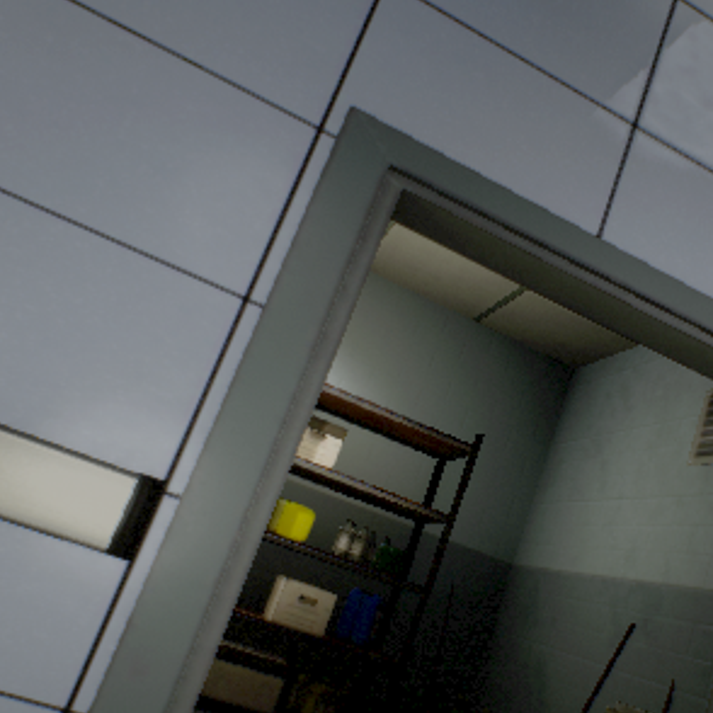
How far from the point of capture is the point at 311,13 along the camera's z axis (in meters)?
2.12

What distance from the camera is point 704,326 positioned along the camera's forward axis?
2.17 meters

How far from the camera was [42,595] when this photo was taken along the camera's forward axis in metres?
1.71

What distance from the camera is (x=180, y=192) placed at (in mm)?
1952

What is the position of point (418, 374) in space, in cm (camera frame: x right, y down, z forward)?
(51, 16, 595)

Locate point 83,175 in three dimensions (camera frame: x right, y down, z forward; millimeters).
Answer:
(-600, -398, 1911)

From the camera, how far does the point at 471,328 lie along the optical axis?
20.1ft

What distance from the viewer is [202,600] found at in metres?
1.74

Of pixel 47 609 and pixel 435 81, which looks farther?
pixel 435 81

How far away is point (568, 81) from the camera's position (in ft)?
7.43

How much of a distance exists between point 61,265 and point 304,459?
318cm

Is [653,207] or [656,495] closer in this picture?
[653,207]

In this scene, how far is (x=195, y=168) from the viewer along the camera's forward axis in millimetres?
1971

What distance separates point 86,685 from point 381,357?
4357 millimetres

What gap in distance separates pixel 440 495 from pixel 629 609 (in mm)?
1958

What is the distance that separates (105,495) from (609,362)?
4.65 m

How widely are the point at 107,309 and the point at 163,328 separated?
124mm

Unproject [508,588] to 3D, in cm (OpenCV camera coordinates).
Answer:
(118, 178, 570)

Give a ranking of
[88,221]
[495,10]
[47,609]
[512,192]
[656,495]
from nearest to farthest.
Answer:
[47,609], [88,221], [512,192], [495,10], [656,495]

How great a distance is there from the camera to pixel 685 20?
241 cm

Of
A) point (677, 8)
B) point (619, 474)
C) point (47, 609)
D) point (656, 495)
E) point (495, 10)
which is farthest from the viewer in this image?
point (619, 474)

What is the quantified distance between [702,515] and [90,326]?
127 inches

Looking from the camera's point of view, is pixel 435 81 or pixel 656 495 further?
pixel 656 495
